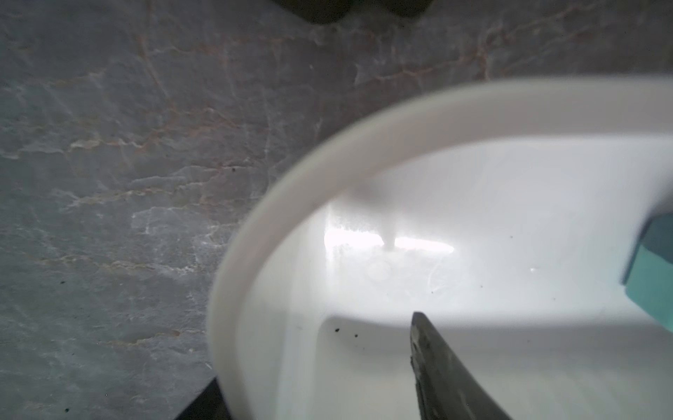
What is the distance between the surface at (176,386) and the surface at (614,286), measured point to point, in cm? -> Just about 27.9 centimeters.
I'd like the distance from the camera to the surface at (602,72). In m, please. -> Maybe 0.083 meters.
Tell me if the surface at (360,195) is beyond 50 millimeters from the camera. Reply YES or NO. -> YES.
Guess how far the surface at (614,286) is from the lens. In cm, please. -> 12.7 centimeters or so.
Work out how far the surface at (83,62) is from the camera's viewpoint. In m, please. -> That's 0.081 meters.
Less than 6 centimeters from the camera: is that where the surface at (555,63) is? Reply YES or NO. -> NO.
